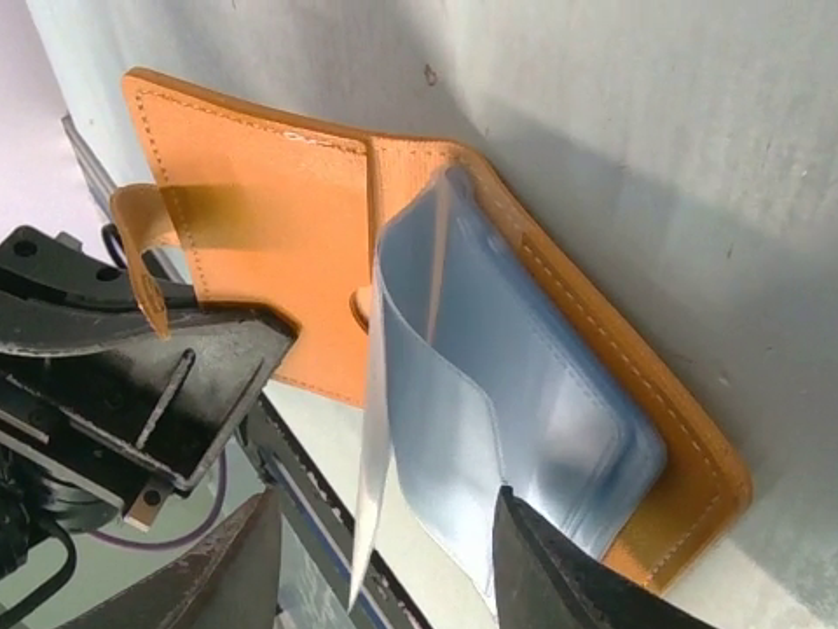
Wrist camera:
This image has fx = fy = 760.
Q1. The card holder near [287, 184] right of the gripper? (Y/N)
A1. N

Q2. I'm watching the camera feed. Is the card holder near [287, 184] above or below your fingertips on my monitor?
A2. above

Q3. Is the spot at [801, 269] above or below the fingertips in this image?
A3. above

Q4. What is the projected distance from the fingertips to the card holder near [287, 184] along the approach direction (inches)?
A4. 2.5 inches

